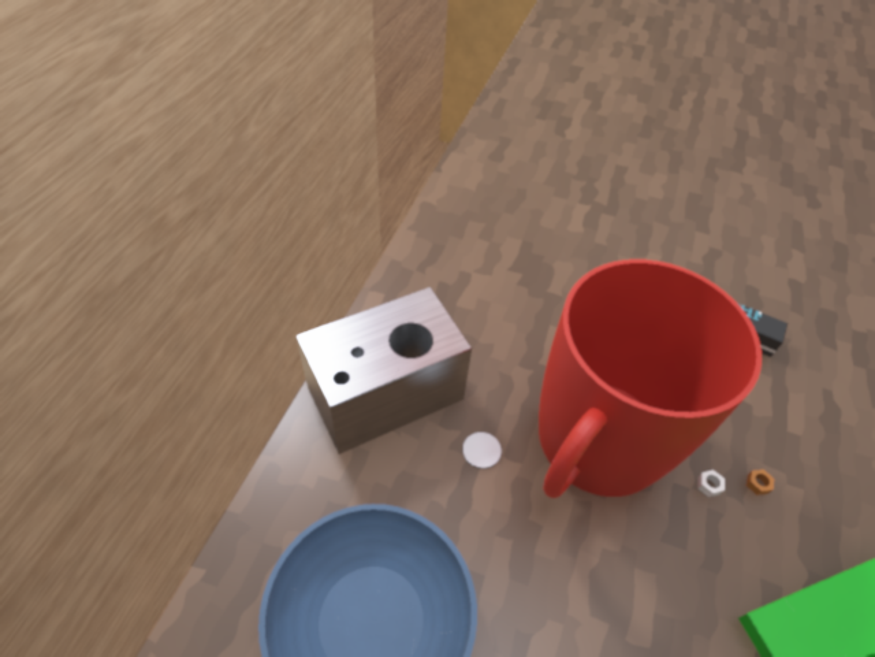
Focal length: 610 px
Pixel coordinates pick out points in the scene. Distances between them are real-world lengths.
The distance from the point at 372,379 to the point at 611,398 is 13 centimetres.
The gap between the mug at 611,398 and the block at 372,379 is 4 centimetres.
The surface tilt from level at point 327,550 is 40 degrees.
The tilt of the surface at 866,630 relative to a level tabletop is 0 degrees.
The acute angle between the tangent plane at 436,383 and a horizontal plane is 90 degrees.
